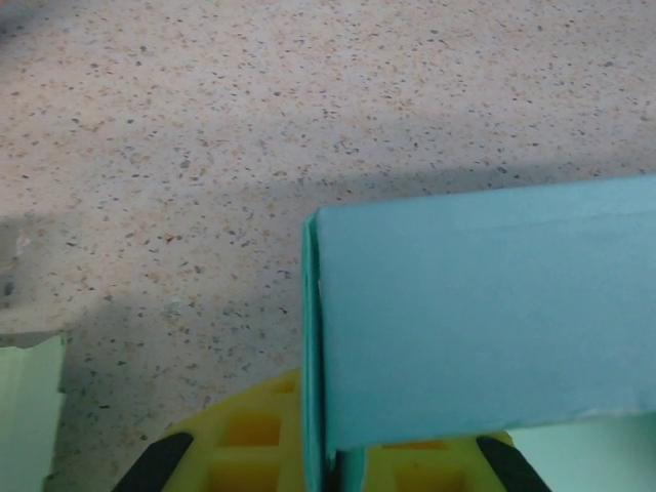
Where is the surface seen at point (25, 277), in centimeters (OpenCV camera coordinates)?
(-11.9, 1.3, 15.6)

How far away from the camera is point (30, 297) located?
0.499 ft

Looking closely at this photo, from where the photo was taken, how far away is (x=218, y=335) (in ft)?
0.50

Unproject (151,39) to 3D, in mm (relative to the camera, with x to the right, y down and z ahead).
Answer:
(-99, -115, 221)

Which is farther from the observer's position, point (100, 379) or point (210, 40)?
point (210, 40)

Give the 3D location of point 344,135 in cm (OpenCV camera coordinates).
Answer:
(0.9, -5.5, 20.0)

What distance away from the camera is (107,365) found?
0.14m

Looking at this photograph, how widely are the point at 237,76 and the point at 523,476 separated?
0.21 meters

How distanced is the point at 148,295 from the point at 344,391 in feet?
0.42

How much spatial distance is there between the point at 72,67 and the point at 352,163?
0.16 meters

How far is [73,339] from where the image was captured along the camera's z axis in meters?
0.15

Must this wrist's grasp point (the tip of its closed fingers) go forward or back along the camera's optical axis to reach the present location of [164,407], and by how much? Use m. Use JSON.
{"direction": "forward", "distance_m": 0.046}

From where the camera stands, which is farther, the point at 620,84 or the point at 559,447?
the point at 620,84

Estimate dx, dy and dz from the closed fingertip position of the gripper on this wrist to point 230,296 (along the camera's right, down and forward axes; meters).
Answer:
(-0.040, -0.014, 0.066)

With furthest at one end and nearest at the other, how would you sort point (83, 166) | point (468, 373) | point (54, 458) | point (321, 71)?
point (321, 71) > point (83, 166) > point (54, 458) > point (468, 373)

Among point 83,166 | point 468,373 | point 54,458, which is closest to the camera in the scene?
point 468,373

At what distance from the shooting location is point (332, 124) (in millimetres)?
203

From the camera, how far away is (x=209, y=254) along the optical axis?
166mm

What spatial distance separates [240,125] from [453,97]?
117 millimetres

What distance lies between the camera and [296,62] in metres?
0.22

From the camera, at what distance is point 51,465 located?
0.422 ft

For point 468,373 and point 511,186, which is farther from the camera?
point 511,186

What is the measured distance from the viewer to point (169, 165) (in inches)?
7.26

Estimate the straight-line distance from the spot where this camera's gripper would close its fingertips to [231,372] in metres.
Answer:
0.07

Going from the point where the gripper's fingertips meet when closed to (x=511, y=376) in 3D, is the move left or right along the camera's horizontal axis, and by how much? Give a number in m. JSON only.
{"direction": "right", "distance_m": 0.022}

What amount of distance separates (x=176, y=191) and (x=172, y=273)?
0.131 feet
